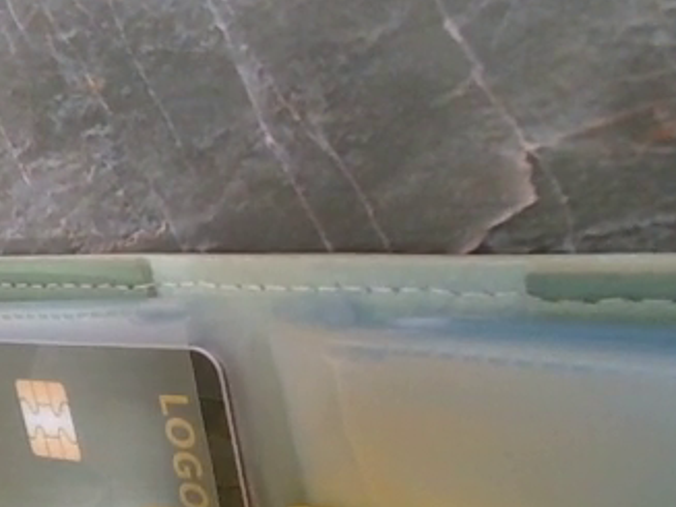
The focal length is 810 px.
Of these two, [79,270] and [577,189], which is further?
[79,270]

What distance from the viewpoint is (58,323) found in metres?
0.096

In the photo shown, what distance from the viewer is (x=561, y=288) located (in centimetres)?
7.2

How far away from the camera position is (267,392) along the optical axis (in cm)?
8.6

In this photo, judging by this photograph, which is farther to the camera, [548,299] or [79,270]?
[79,270]

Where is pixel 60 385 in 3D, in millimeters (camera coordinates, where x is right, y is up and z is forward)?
(-35, -17, 98)

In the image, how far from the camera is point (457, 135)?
0.244 feet

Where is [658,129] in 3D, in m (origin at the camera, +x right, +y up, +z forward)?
(0.025, 0.010, 0.067)

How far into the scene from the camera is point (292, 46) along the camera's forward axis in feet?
0.257

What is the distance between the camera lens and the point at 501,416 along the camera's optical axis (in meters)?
0.073

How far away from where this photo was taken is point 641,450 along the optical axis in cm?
6.8

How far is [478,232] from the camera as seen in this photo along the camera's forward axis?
0.076 m

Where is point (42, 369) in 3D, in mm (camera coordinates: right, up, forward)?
(-37, -15, 99)

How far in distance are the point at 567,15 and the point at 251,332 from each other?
0.140 ft

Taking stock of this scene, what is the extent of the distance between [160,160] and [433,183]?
1.25 inches

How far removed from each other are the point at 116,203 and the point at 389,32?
40 millimetres

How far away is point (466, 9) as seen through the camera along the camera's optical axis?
0.231 ft

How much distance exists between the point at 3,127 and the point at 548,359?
0.235 ft

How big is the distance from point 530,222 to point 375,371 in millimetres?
20
